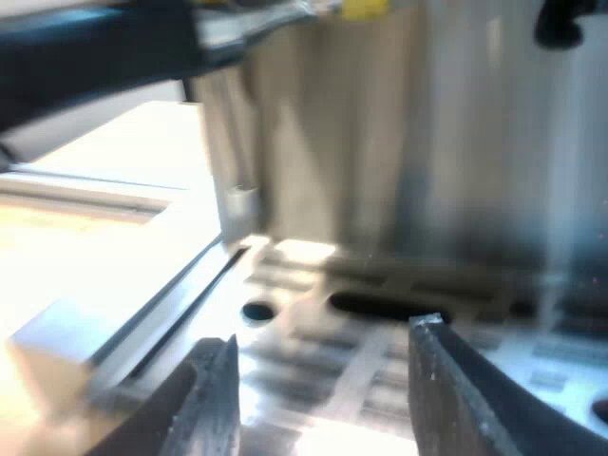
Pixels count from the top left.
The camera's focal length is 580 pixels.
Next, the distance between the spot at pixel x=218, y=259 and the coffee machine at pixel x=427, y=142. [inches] ~5 inches.
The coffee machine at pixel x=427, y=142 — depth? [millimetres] ~250 millimetres.
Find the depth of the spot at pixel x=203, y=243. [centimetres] ~34 centimetres.
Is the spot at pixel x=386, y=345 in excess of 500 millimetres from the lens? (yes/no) No.
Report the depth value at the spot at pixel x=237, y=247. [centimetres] ~32 centimetres.
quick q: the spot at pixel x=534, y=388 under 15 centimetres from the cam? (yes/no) No.
